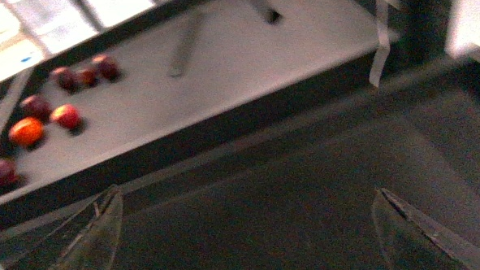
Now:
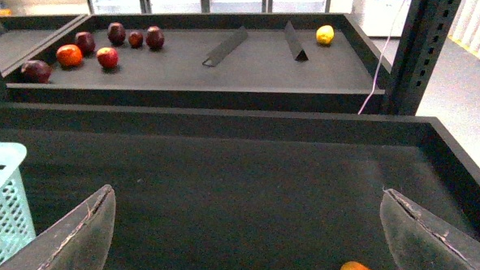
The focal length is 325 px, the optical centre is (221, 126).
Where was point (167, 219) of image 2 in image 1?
out of view
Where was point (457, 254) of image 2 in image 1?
on the gripper
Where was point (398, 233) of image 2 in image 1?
on the gripper
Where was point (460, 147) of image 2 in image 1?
out of view
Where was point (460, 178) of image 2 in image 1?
out of view
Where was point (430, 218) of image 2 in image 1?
on the gripper
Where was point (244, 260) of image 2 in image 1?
out of view
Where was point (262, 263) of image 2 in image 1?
out of view
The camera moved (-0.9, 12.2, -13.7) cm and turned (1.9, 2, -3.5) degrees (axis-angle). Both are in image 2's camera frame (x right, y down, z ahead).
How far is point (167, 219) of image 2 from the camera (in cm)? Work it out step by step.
Match in image 1: out of view, so can't triangulate
Depth by eye ≈ 59.9 cm
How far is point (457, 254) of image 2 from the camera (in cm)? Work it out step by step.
Match in image 1: it moves with the camera, so can't triangulate
Depth by eye ≈ 7.1 cm
